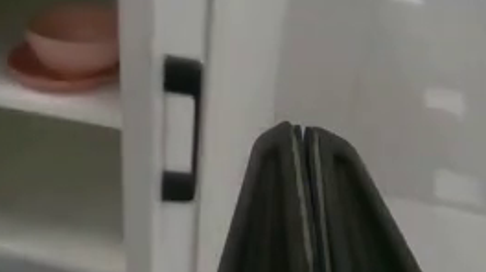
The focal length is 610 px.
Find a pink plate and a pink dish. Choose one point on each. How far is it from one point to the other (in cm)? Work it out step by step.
Pink plate: at (28, 70), depth ≈ 82.4 cm
Pink dish: at (89, 46), depth ≈ 79.3 cm
Offset in the image plane ≈ 9.6 cm
Depth offset = 82.4 - 79.3 = 3.1 cm
Straight-line distance = √(offset in the image plane² + depth offset²) = √(9.6² + 3.1²) = 10.1 cm
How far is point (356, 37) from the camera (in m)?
1.22
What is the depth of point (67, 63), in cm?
80.3
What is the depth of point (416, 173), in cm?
135.8
